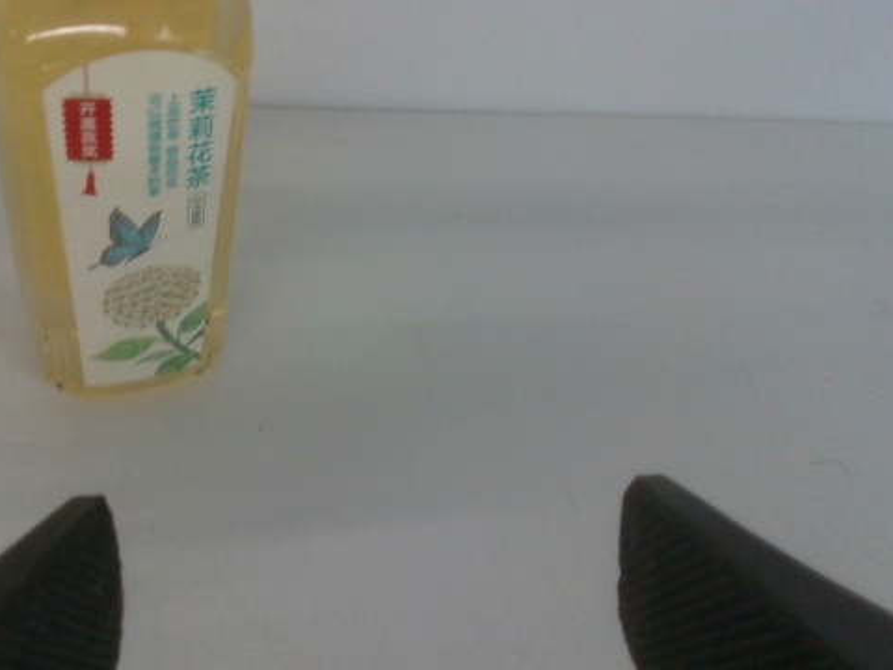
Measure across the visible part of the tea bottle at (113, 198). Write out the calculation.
True span ≈ 6.0 cm
Edge pixels: (8, 198), (235, 198)
Apparent span = 235 - 8 = 227 px
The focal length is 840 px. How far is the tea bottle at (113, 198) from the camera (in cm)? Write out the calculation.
Depth = focal length * true span / apparent span = 840 * 6.0 / 227 = 22.2 cm
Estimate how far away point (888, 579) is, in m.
0.298
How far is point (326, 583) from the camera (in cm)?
25.7
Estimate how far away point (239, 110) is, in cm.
22.2
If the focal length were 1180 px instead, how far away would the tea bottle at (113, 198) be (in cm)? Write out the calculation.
Depth = focal length * true span / apparent span = 1180 * 6.0 / 227 = 31.2 cm
